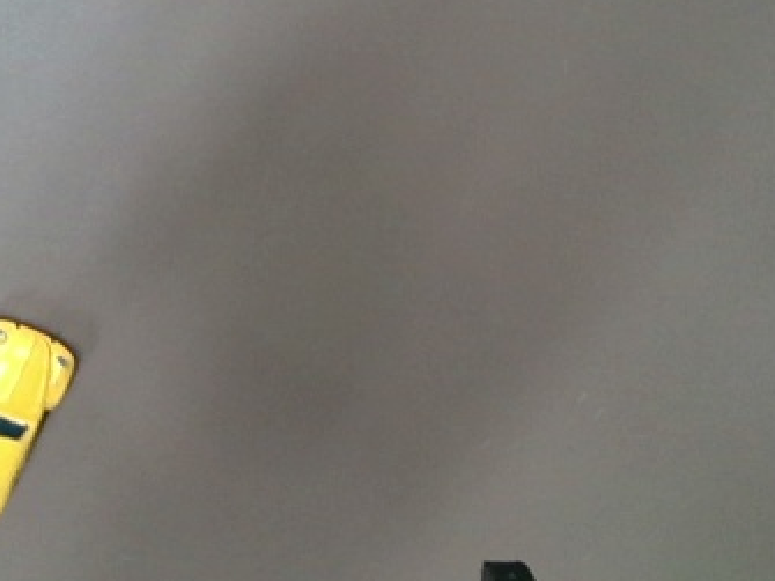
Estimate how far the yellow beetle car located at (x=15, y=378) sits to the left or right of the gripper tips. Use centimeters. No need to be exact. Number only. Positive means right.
-11
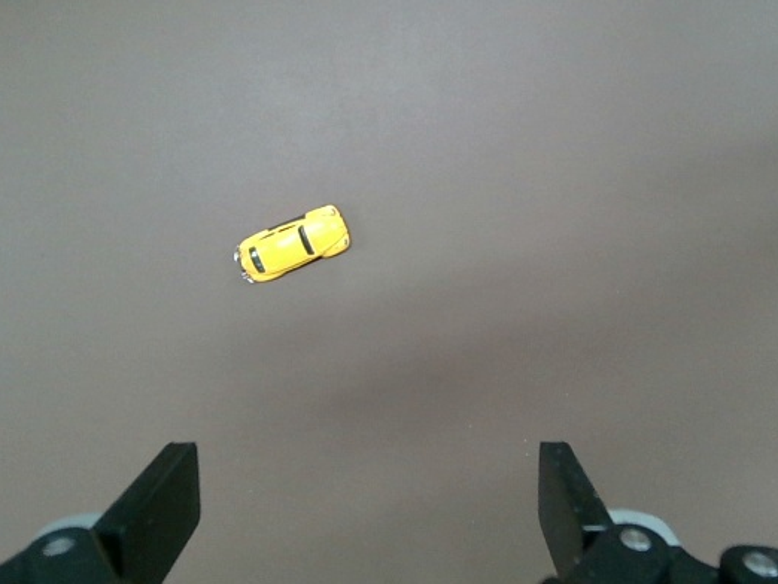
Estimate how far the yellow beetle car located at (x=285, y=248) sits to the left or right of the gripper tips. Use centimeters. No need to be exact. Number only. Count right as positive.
-10
